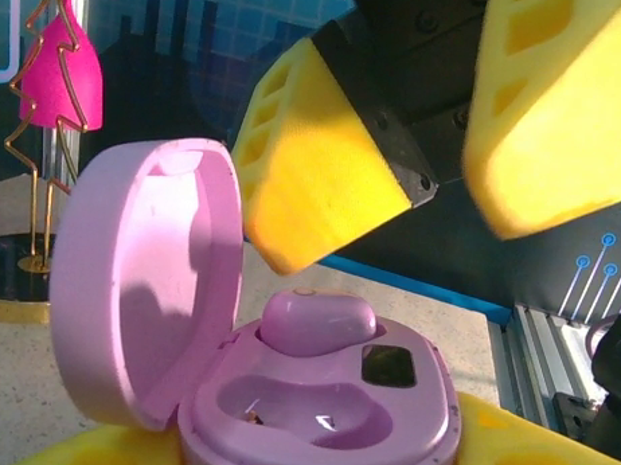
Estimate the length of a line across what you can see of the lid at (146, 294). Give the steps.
Physical span ≈ 3.6 cm
Edge pixels: (142, 142), (150, 429)
Span in pixels = sqrt((150 - 142)^2 + (429 - 142)^2) = 287 px
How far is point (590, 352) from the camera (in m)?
0.643
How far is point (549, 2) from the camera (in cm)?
8.2
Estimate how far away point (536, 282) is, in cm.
72.2
